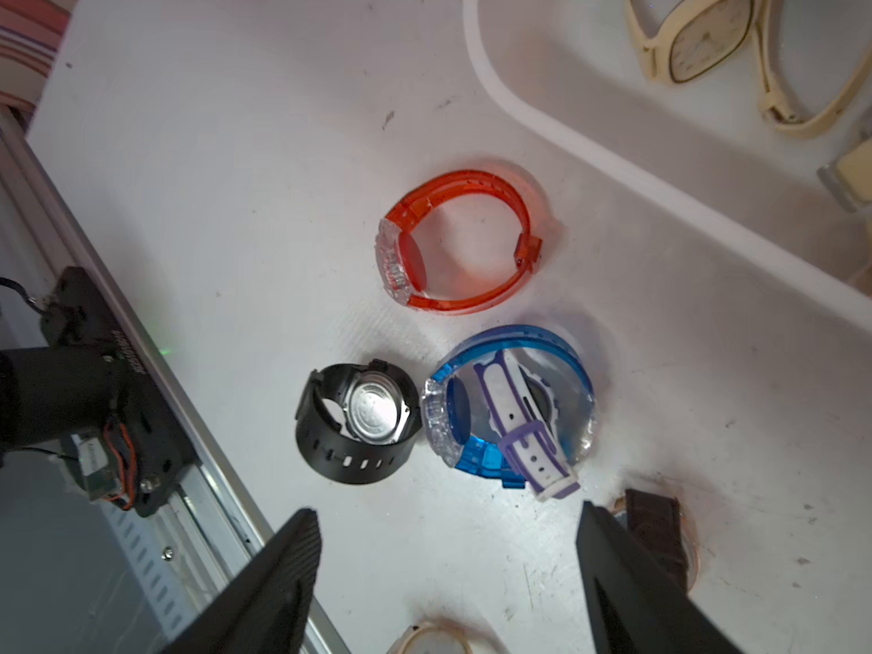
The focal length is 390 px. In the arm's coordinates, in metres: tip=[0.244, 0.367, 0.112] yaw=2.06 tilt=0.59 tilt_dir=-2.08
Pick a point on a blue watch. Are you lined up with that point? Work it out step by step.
Blue watch: pixel (476, 453)
Where the gripper would land: (507, 456)
Offset right in the picture: about -0.019 m
Offset up in the picture: about -0.008 m
Picture right, in the arm's axes = (cos(yaw), sin(yaw)) = (cos(2.06), sin(2.06)) = (-0.470, 0.883)
Picture up, in the arm's axes = (-sin(yaw), cos(yaw)) = (-0.883, -0.470)
Move = offset right * picture right + offset up * picture up = -0.019 * (-0.470, 0.883) + (-0.008) * (-0.883, -0.470) = (0.016, -0.013) m
New position = tip + move = (0.244, 0.367) + (0.016, -0.013) = (0.260, 0.354) m
Distance to move = sqrt(0.016^2 + (-0.013)^2) = 0.021 m
Lined up (within 0.02 m)? 0.021 >= 0.02, so no
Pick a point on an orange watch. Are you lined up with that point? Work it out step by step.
Orange watch: pixel (398, 259)
Where the gripper would land: (507, 456)
Offset right in the picture: about -0.054 m
Offset up in the picture: about 0.074 m
Picture right, in the arm's axes = (cos(yaw), sin(yaw)) = (cos(2.06), sin(2.06)) = (-0.470, 0.883)
Picture up, in the arm's axes = (-sin(yaw), cos(yaw)) = (-0.883, -0.470)
Move = offset right * picture right + offset up * picture up = -0.054 * (-0.470, 0.883) + 0.074 * (-0.883, -0.470) = (-0.040, -0.082) m
New position = tip + move = (0.244, 0.367) + (-0.040, -0.082) = (0.204, 0.285) m
Distance to move = sqrt((-0.040)^2 + (-0.082)^2) = 0.091 m
Lined up (within 0.02 m)? 0.091 >= 0.02, so no
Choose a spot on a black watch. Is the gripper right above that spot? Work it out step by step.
Black watch: pixel (360, 423)
Where the gripper would land: (507, 456)
Offset right in the picture: about -0.081 m
Offset up in the picture: about -0.001 m
Picture right, in the arm's axes = (cos(yaw), sin(yaw)) = (cos(2.06), sin(2.06)) = (-0.470, 0.883)
Picture up, in the arm's axes = (-sin(yaw), cos(yaw)) = (-0.883, -0.470)
Move = offset right * picture right + offset up * picture up = -0.081 * (-0.470, 0.883) + (-0.001) * (-0.883, -0.470) = (0.039, -0.071) m
New position = tip + move = (0.244, 0.367) + (0.039, -0.071) = (0.283, 0.296) m
Distance to move = sqrt(0.039^2 + (-0.071)^2) = 0.081 m
Lined up (within 0.02 m)? 0.081 >= 0.02, so no
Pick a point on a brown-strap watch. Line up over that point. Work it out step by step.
Brown-strap watch: pixel (654, 520)
Where the gripper would land: (507, 456)
Offset right in the picture: about 0.053 m
Offset up in the picture: about -0.024 m
Picture right, in the arm's axes = (cos(yaw), sin(yaw)) = (cos(2.06), sin(2.06)) = (-0.470, 0.883)
Picture up, in the arm's axes = (-sin(yaw), cos(yaw)) = (-0.883, -0.470)
Move = offset right * picture right + offset up * picture up = 0.053 * (-0.470, 0.883) + (-0.024) * (-0.883, -0.470) = (-0.004, 0.058) m
New position = tip + move = (0.244, 0.367) + (-0.004, 0.058) = (0.240, 0.425) m
Distance to move = sqrt((-0.004)^2 + 0.058^2) = 0.058 m
Lined up before the move (within 0.02 m)? 0.058 >= 0.02, so no
